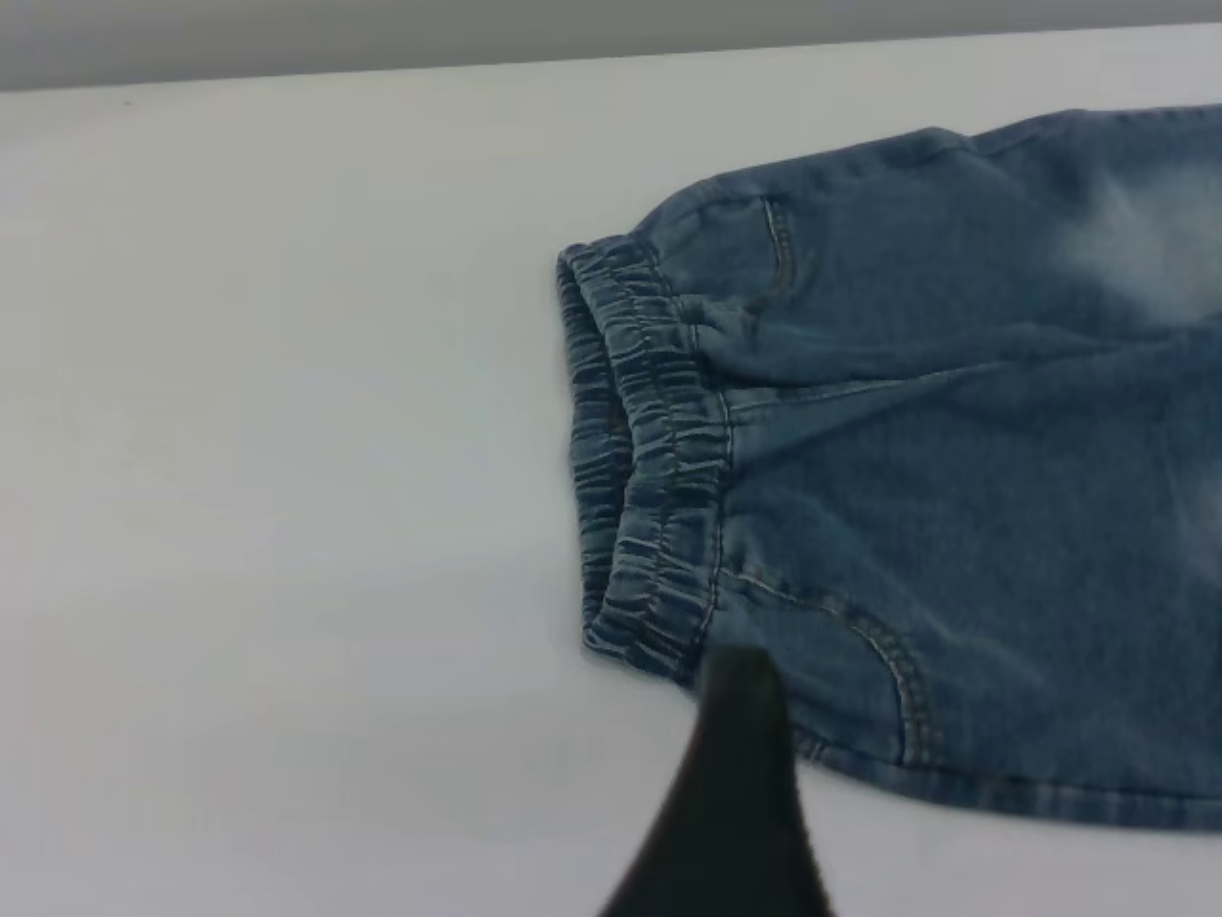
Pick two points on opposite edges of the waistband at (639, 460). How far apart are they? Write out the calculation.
Actual size ≈ 7.1 cm
Edges: (571, 465), (731, 454)
Apparent size = √((731 - 571)² + (465 - 454)²) = 160 px
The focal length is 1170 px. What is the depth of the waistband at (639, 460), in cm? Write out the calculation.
Distance = focal length · actual size / apparent size = 1170 · 7.1 / 160 = 51.9 cm
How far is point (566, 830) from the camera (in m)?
0.430
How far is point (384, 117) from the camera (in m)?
0.672
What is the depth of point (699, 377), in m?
0.535
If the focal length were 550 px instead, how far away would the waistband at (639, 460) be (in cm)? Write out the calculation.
Distance = focal length · actual size / apparent size = 550 · 7.1 / 160 = 24.4 cm
